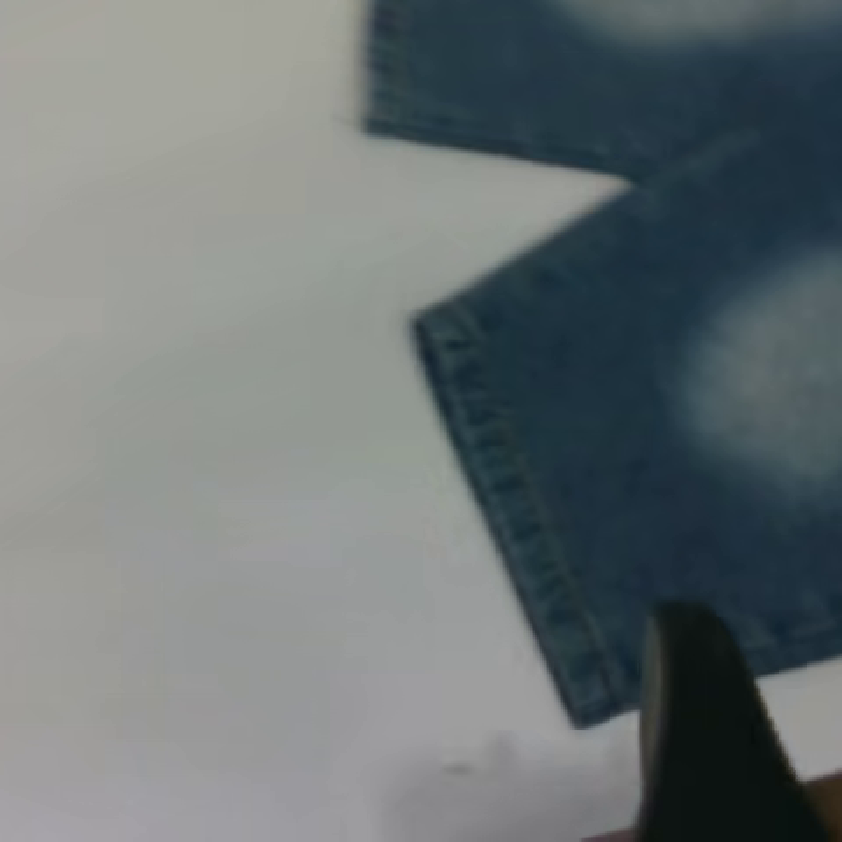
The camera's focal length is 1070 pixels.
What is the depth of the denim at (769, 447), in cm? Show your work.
Actual size ≈ 20.9 cm
Edges: (689, 160), (827, 655)
Size in pixels = √((827 − 689)² + (655 − 160)²) = 514 px
Depth = focal length × actual size / size in pixels = 1070 × 20.9 / 514 = 43.5 cm
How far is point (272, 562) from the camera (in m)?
0.425
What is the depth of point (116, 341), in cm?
46.6
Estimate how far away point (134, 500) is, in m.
0.440
